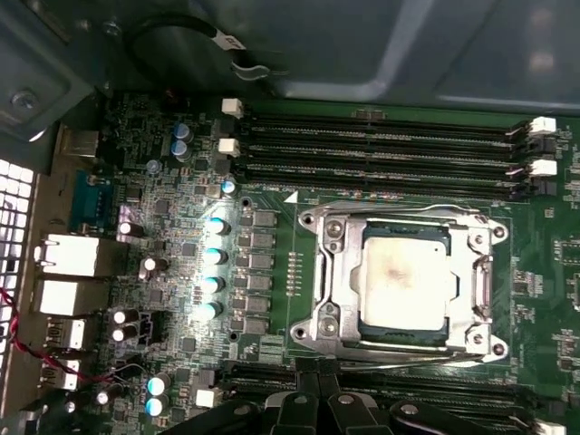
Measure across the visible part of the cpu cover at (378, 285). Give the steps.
Real span ≈ 8.4 cm
Edges: (314, 285), (491, 286)
Apparent span = sqrt((491 - 314)^2 + (286 - 285)^2) = 177 px
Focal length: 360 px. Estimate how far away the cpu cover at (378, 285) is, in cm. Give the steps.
Depth = focal length * real span / apparent span = 360 * 8.4 / 177 = 17.1 cm
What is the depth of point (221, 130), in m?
0.171
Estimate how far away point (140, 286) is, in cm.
17.9
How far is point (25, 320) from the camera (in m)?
0.148
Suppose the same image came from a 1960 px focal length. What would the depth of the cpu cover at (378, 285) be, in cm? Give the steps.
Depth = focal length * real span / apparent span = 1960 * 8.4 / 177 = 93.0 cm
